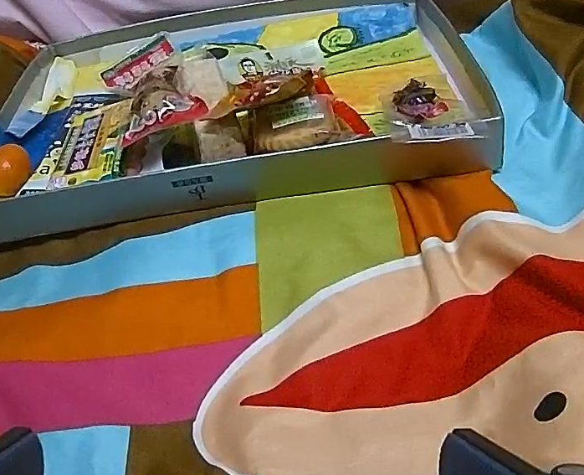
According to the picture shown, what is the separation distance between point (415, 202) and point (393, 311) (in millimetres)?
71

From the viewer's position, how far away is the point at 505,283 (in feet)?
0.959

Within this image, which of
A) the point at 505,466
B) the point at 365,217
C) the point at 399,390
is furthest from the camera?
the point at 365,217

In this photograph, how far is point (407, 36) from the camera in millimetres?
504

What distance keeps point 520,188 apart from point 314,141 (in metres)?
0.121

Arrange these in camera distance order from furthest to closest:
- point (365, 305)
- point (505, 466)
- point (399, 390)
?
point (365, 305), point (399, 390), point (505, 466)

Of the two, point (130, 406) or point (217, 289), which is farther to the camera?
point (217, 289)

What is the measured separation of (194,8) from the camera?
1.765ft

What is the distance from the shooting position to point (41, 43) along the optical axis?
54.8 cm

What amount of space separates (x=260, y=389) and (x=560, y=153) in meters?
0.233

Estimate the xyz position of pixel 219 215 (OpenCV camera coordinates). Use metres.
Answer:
(-0.041, -0.013, 0.353)

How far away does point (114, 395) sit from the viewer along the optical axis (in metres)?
0.284

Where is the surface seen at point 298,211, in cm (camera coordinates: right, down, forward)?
(0.4, -1.5, 34.7)

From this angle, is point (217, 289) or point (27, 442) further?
point (217, 289)

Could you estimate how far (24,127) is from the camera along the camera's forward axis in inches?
17.68

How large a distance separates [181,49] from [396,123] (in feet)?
0.915

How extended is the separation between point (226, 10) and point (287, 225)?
0.914 ft

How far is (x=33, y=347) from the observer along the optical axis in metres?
0.303

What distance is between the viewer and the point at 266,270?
323 millimetres

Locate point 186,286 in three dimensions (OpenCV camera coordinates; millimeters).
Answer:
(-55, 25, 322)

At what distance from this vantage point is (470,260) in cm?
30.9

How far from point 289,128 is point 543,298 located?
169 mm

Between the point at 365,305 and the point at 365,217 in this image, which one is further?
the point at 365,217
